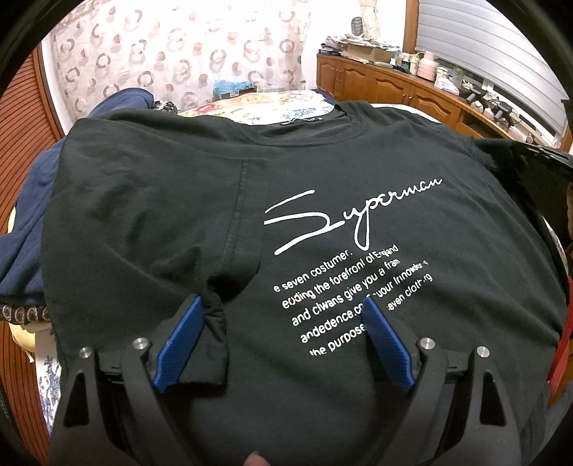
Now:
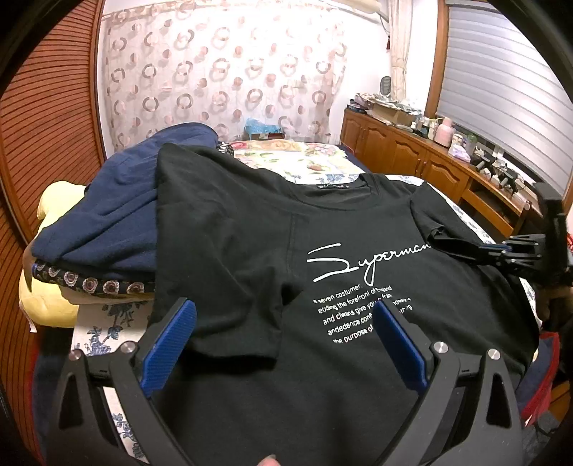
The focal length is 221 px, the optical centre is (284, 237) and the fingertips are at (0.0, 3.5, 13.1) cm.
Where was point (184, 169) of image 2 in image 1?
[90, 142]
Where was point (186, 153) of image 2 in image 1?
[96, 123]
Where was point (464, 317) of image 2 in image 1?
[497, 278]
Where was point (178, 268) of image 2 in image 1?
[64, 282]
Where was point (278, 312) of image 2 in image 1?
[214, 318]
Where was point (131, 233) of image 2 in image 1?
[33, 244]
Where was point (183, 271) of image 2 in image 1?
[70, 286]
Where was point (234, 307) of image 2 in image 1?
[154, 316]
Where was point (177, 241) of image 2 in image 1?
[58, 244]
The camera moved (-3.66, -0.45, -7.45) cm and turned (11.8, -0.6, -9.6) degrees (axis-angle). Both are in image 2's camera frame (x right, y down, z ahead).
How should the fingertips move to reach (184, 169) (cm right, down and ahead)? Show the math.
Match in image 1: (90, 142)
Lens distortion: too large to triangulate
Estimated depth ≈ 20.4 cm
Right of the camera ≈ -10.3 cm
Down from the camera ≈ -7.1 cm
Offset = (right, down, depth) − fingertips = (-10.3, -7.1, 20.4) − (0.0, 3.5, 13.1) = (-10.3, -10.6, 7.3) cm
Would closing now pinch that exact spot? no
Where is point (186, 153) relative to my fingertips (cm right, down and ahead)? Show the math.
Match in image 1: (96, 123)
Lens distortion: too large to triangulate
Estimated depth ≈ 21.8 cm
Right of the camera ≈ -11.1 cm
Down from the camera ≈ -9.6 cm
Offset = (right, down, depth) − fingertips = (-11.1, -9.6, 21.8) − (0.0, 3.5, 13.1) = (-11.1, -13.1, 8.7) cm
Would closing now pinch that exact spot? no
